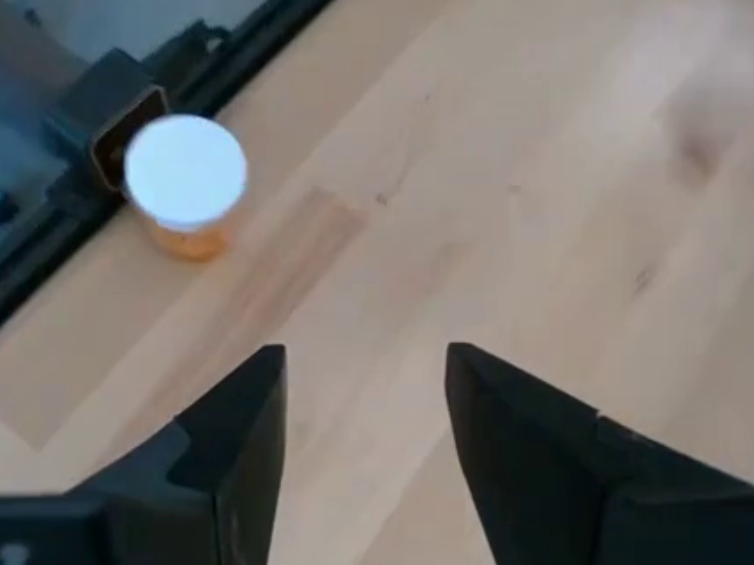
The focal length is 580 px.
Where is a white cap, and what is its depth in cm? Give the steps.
Position in the image: (184, 161)
Opposite edges: (143, 128), (227, 212)
Span in the image = sqrt((227 - 143)^2 + (212 - 128)^2) = 119 px
Physical span ≈ 4.7 cm
Distance = focal length * physical span / span in the image = 580 * 4.7 / 119 = 22.9 cm
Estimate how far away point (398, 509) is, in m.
0.268
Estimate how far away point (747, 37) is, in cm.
37.8
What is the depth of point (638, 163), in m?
0.339
